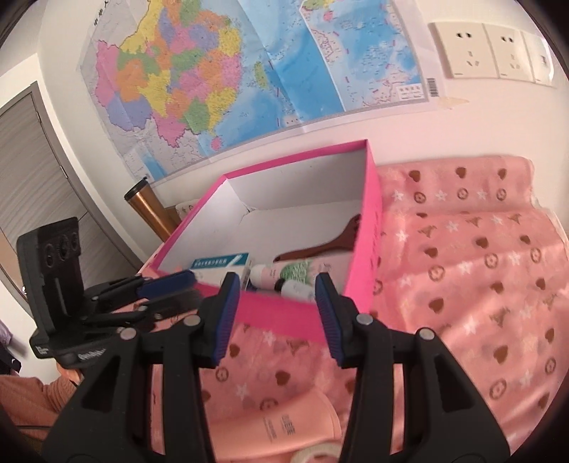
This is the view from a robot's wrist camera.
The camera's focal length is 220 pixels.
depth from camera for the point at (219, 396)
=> 202 mm or so.
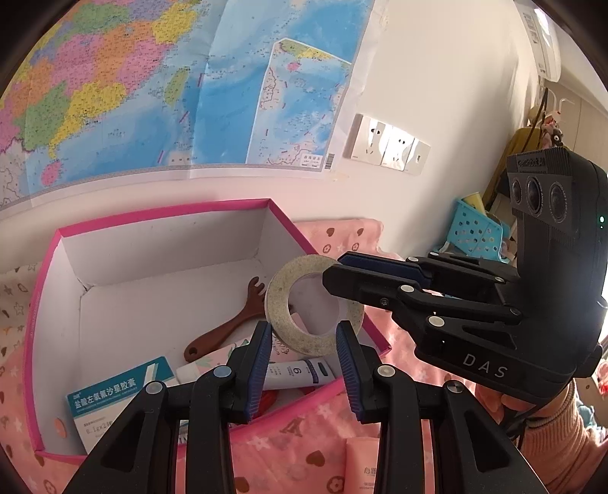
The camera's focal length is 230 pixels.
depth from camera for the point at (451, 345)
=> 73 mm or so.
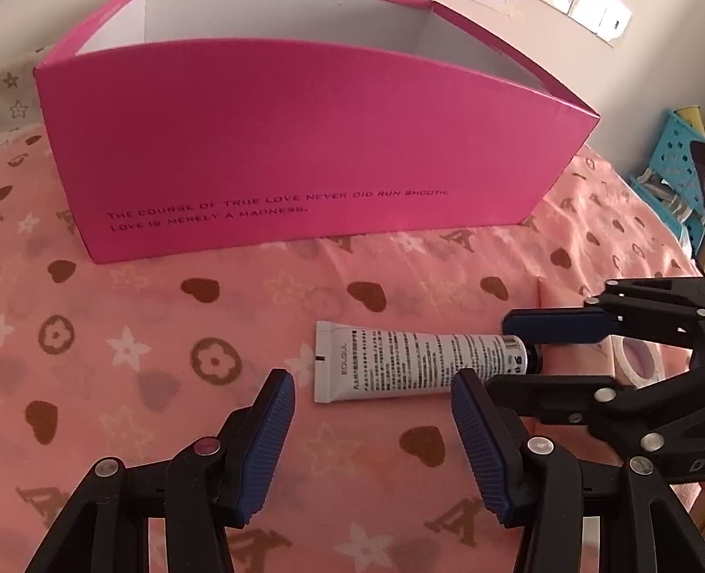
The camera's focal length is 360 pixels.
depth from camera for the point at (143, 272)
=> 153 mm or so.
